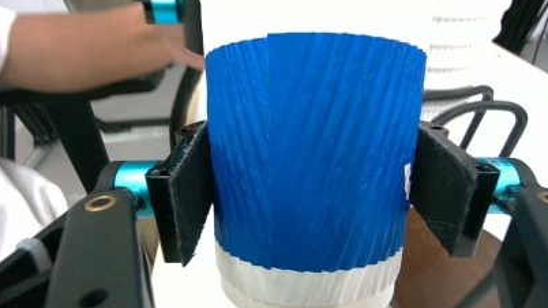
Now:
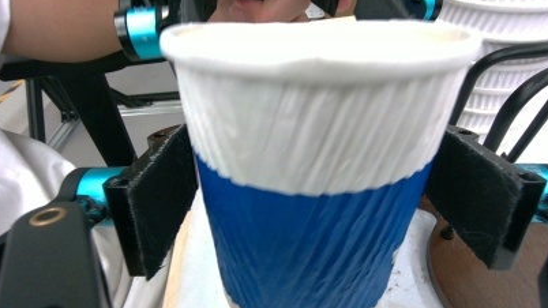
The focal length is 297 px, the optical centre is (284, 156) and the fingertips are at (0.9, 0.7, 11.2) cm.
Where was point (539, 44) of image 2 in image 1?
[447, 91]
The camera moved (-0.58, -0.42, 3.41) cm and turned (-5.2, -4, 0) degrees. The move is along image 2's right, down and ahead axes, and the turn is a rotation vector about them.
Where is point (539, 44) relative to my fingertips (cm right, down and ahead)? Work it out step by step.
In image 1: (447, 91)
Lens distortion: small
Without the rotation = (447, 91) rotated by (5.2, 4, 0) degrees = (480, 59)
Shift in x = 480 − 539 = -59 px
Pixels from centre = 480 − 284 = 196 px
Depth = (focal length × move right − pixels from centre × move ahead) / shift = (297 × (-0.58) − 196 × 3.41) / (-59) = (-172.26 − 668.36) / (-59) = -840.62 / (-59) = 14.2 cm
Right of the camera = (x − centre x) × depth / focal length = (539 − 284) × 14.2 / 297 = 12.2 cm
Down from the camera = (y − centre y) × depth / focal length = (44 − 156) × 14.2 / 297 = -5.4 cm
Offset = (right, down, depth) − fingertips = (12.2, -5.4, 14.2) − (0.9, 0.7, 11.2) = (11.3, -6.1, 3.0) cm
Between the fingers? no
